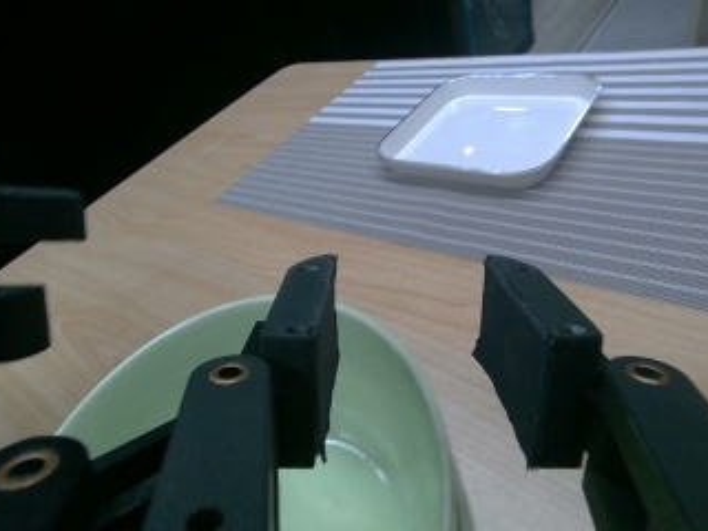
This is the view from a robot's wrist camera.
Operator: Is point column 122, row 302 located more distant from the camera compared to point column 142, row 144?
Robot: No
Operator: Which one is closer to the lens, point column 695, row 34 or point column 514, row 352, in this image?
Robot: point column 514, row 352
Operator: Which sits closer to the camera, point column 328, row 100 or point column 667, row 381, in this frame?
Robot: point column 667, row 381
